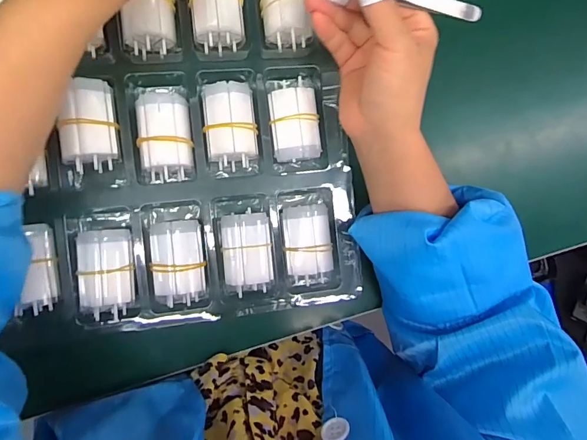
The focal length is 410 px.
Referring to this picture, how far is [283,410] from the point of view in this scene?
0.30 metres

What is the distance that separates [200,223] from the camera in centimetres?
31.7

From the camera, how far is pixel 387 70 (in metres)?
0.26

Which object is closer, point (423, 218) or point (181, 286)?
point (423, 218)

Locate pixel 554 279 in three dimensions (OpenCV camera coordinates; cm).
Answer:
(43.3, 9.9, 67.5)

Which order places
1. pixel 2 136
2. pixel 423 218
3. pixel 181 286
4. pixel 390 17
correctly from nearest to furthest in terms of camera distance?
pixel 2 136, pixel 390 17, pixel 423 218, pixel 181 286

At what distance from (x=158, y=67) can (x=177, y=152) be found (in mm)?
84

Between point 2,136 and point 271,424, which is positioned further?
point 271,424

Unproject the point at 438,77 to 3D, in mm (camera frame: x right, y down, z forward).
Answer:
(241, -236, 675)

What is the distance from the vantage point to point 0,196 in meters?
0.22

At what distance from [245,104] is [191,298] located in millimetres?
156

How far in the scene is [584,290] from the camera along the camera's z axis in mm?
666

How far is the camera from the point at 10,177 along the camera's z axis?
22.7 cm

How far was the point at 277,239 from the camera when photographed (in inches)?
12.86

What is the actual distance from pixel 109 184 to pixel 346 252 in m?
0.20

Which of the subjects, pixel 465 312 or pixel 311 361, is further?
pixel 311 361

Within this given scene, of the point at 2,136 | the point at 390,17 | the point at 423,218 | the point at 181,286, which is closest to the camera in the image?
the point at 2,136

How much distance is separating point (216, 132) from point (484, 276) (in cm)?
22.4

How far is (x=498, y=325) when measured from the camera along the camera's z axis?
0.29m

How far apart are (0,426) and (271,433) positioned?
0.16m

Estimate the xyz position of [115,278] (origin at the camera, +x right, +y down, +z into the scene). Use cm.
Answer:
(-13.5, 4.4, 30.7)

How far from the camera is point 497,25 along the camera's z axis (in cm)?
58.8

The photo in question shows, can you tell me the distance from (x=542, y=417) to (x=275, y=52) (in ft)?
1.08
